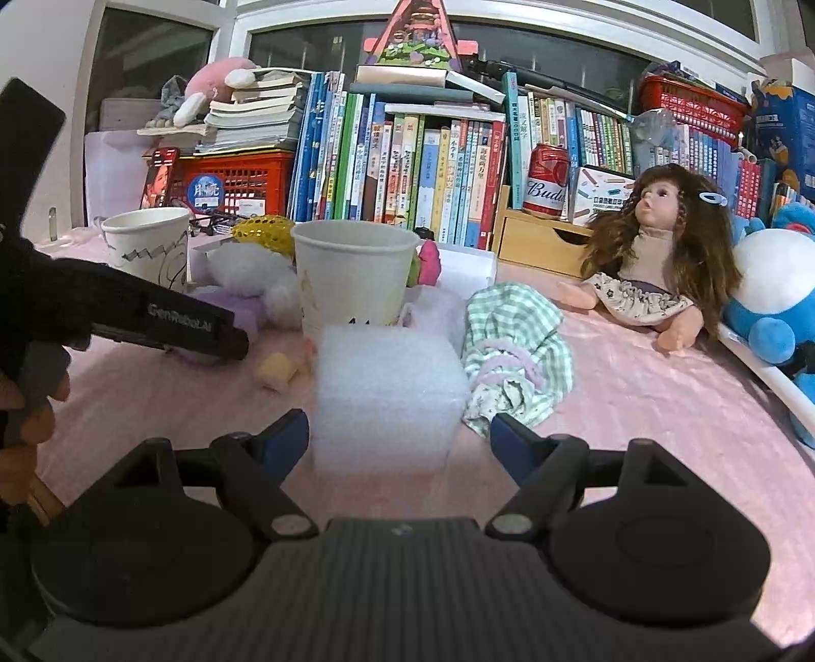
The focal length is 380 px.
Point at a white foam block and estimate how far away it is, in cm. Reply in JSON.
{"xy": [391, 387], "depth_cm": 14.6}
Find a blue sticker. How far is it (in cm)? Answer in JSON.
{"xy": [205, 194], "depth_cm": 65.7}
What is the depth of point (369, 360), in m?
0.15
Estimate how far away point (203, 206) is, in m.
0.67
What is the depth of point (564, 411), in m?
0.23
